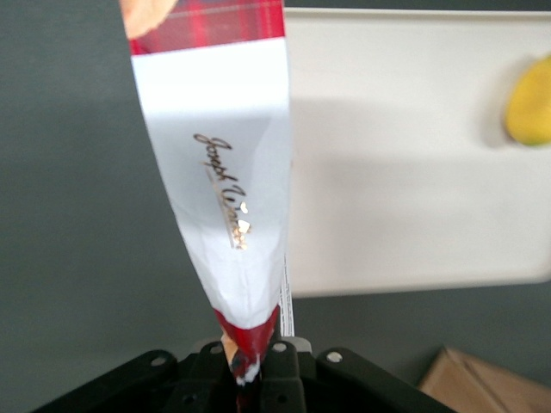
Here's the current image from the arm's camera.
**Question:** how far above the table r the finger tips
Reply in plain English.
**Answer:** I'd estimate 0.174 m.

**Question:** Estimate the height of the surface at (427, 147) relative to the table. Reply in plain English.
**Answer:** It's 0.000 m up.

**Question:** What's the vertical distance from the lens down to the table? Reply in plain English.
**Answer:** It's 0.315 m up.

